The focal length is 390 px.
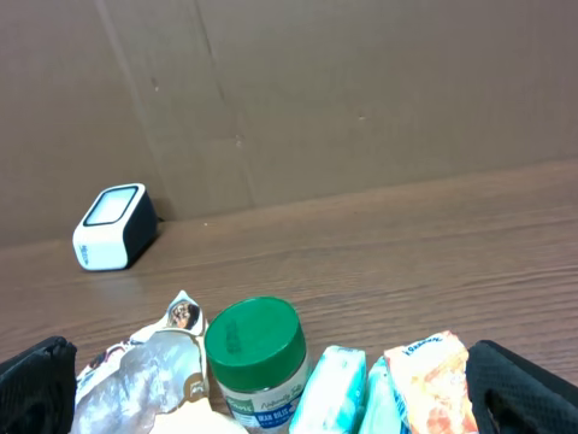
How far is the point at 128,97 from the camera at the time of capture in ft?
1.973

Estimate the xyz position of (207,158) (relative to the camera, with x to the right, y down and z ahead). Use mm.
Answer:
(-133, -95, 634)

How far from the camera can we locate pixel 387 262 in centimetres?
43.9

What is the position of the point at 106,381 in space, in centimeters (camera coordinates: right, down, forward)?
(-14.8, 13.3, 31.2)

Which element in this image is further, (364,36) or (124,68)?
(124,68)

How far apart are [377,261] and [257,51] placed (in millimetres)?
332

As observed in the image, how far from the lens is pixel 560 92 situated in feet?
1.723

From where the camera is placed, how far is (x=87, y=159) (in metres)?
0.665

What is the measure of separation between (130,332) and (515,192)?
50.4 centimetres

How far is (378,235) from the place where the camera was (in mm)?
492

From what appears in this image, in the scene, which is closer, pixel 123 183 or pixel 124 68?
pixel 124 68

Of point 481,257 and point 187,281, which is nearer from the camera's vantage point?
point 481,257

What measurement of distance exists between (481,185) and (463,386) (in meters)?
0.388

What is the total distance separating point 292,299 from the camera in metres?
0.416

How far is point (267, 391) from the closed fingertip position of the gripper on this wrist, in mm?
165

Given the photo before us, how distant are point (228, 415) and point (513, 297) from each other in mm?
265

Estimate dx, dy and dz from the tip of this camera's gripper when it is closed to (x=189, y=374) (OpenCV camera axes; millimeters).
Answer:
(-73, 84, 198)

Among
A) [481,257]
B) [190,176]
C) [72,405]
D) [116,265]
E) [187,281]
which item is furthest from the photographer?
[190,176]

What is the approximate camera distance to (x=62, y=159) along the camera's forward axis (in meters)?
0.672

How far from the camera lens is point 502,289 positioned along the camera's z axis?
1.185 feet

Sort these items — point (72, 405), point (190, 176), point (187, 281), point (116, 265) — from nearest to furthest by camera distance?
point (72, 405) < point (187, 281) < point (116, 265) < point (190, 176)

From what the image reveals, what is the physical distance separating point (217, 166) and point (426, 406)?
1.626 feet

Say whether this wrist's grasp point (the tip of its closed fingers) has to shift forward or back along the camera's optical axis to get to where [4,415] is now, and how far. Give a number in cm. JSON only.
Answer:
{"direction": "back", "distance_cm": 2.5}

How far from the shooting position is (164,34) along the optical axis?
1.800 feet

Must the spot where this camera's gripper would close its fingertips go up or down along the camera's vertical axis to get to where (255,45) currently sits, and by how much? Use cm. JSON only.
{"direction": "up", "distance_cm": 27.4}

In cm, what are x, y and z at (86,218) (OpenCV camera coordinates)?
(-30.8, 0.3, 58.4)

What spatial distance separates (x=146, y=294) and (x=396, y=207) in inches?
13.90
